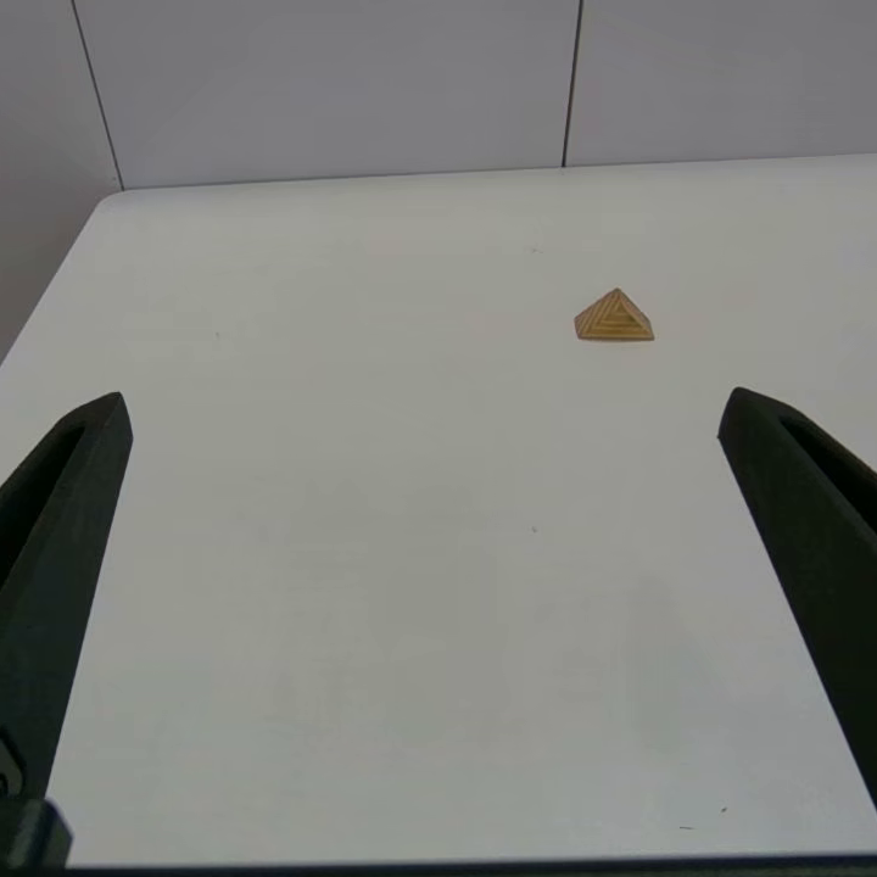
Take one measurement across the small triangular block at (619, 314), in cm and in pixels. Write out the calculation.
Actual size ≈ 4.0 cm
Edges: (579, 314), (644, 314)
Size in pixels = 644 - 579 = 65 px
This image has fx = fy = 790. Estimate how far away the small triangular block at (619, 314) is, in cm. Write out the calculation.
Depth = focal length * actual size / size in pixels = 790 * 4.0 / 65 = 48.6 cm
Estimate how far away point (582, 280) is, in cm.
55.5
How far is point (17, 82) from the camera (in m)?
0.65
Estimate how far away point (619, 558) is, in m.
0.37
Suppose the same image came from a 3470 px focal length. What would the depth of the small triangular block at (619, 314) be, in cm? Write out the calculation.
Depth = focal length * actual size / size in pixels = 3470 * 4.0 / 65 = 213.5 cm
